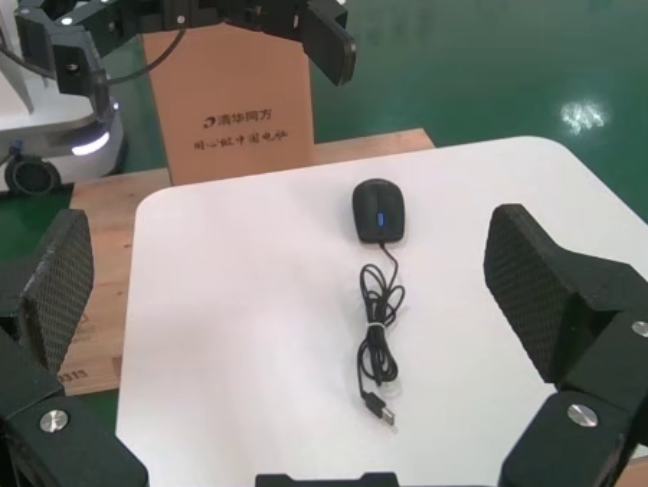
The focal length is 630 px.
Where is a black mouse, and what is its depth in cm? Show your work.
Pixel: (375, 195)
Edge pixels: (353, 211), (403, 211)
Size in pixels = 403 - 353 = 50 px
True size: about 5.8 cm
Depth = focal length * true size / size in pixels = 630 * 5.8 / 50 = 73.1 cm
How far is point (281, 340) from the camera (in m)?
0.597
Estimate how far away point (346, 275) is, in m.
0.669
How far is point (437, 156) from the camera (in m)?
0.865
